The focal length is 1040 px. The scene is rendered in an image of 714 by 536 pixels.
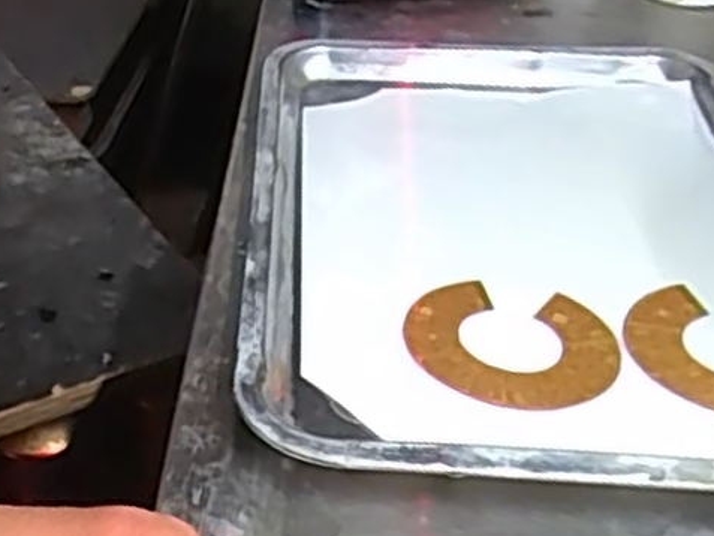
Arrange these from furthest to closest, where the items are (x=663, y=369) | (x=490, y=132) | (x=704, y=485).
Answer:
(x=490, y=132) → (x=663, y=369) → (x=704, y=485)

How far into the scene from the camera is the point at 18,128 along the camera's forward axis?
0.909 meters

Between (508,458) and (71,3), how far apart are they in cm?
174.2

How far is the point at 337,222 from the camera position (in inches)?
20.40

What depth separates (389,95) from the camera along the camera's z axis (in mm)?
622

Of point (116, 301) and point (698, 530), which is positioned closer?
point (698, 530)

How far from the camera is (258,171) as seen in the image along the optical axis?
1.702 ft

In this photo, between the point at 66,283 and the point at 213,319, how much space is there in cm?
28.6

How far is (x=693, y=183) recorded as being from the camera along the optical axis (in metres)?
0.567

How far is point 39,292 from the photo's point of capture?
70.3 centimetres

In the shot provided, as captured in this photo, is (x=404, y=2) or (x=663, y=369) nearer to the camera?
(x=663, y=369)

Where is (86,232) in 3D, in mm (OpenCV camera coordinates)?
(-203, -27, 758)

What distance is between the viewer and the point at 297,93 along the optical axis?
62.0cm

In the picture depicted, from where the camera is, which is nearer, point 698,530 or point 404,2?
point 698,530

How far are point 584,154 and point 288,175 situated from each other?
0.166 meters

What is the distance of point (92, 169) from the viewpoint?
828 mm

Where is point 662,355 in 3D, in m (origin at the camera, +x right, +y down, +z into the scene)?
(0.121, 0.036, 0.450)

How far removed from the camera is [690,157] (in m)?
0.582

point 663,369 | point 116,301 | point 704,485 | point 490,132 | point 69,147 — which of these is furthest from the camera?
point 69,147

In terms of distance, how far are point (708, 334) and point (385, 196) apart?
16.3 cm

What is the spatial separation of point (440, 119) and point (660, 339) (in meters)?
0.207

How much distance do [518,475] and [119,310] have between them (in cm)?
38.1

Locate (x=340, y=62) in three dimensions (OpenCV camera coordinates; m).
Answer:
(-0.012, -0.122, 0.627)
